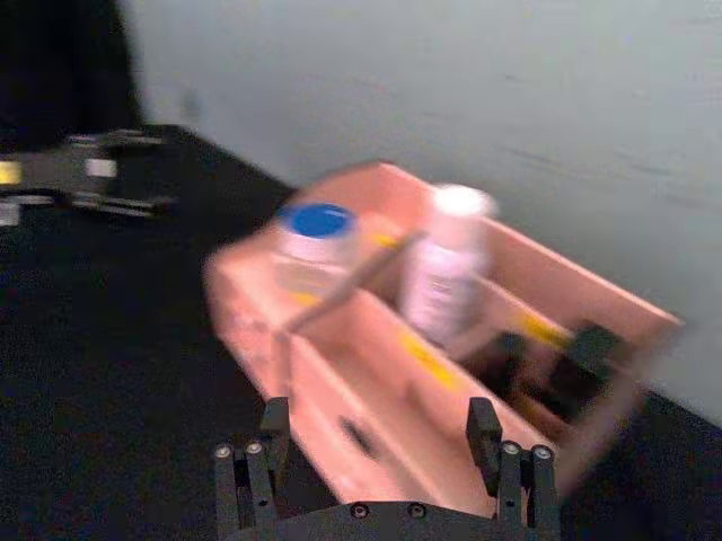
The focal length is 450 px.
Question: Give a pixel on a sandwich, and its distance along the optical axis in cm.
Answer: The camera can't see the sandwich from here.

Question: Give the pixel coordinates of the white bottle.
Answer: column 446, row 259

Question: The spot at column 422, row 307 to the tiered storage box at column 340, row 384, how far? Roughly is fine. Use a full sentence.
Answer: Going straight from the spot at column 422, row 307 to the tiered storage box at column 340, row 384 covers 7 cm.

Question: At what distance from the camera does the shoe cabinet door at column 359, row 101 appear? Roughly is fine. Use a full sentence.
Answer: I don't see the shoe cabinet door anywhere in the frame.

